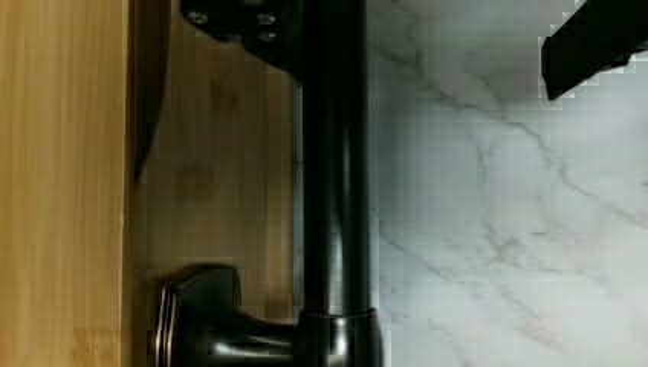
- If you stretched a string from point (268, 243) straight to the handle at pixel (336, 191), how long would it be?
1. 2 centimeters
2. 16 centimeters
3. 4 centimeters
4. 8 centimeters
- 4
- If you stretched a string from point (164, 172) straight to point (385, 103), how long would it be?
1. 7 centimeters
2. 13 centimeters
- 2
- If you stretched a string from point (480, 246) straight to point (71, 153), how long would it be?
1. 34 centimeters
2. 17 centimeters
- 2
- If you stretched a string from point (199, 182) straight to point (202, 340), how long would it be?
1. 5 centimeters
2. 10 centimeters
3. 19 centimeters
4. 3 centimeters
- 1
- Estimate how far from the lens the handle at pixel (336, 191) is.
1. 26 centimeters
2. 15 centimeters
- 2
